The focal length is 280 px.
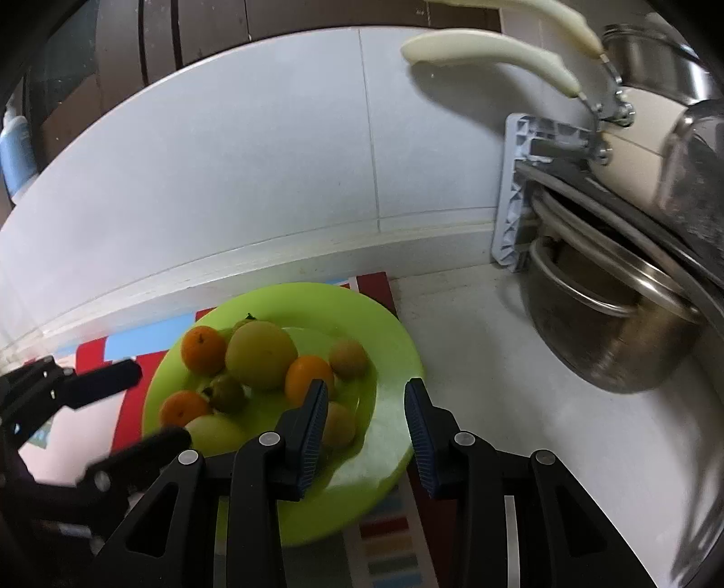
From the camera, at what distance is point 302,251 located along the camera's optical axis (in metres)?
0.254

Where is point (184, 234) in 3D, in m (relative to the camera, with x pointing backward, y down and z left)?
(-0.220, -0.074, 0.176)

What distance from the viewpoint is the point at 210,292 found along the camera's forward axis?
25.0 cm

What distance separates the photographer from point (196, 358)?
185 mm

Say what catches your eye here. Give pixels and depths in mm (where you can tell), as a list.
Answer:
- large yellow-green fruit (261, 354): 168 mm
- small brown fruit (337, 423): 148 mm
- white counter (489, 362): 200 mm
- steel pot (607, 335)
- blue-labelled bottle (16, 149)
- pale green apple (213, 432): 122 mm

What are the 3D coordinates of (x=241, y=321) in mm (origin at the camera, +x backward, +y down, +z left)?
(-221, 9, 106)

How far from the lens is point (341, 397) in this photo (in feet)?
0.591

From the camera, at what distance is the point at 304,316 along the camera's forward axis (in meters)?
0.235

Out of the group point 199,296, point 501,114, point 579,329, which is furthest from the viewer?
point 199,296

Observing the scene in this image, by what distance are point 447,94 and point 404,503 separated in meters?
0.306

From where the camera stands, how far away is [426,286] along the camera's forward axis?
273 millimetres

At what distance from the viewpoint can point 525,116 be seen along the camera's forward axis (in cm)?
16.2

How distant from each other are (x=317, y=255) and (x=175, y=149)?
169 millimetres

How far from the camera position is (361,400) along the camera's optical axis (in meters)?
0.175

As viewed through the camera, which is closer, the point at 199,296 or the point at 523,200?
the point at 523,200

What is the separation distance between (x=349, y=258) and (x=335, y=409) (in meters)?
0.150

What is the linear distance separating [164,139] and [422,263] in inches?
10.90
